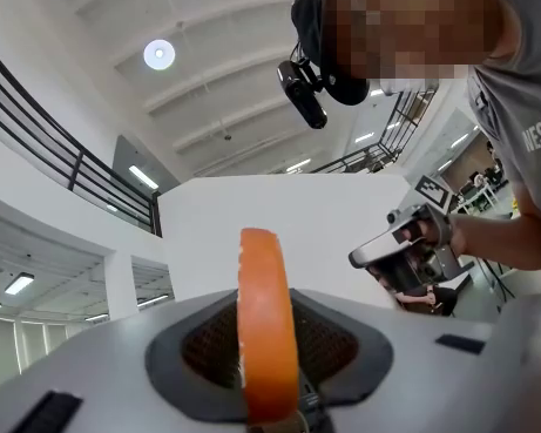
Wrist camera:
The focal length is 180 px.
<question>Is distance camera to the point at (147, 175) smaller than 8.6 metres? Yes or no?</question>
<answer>yes</answer>
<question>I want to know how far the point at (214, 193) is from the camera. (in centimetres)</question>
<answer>about 285.3 centimetres</answer>
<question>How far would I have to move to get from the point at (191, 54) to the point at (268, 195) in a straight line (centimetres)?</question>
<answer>about 403.3 centimetres</answer>
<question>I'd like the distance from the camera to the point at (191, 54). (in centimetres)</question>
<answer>about 307.2 centimetres</answer>
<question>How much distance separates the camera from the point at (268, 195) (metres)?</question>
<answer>about 2.730 metres</answer>
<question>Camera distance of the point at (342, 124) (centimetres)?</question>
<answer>about 687.8 centimetres</answer>
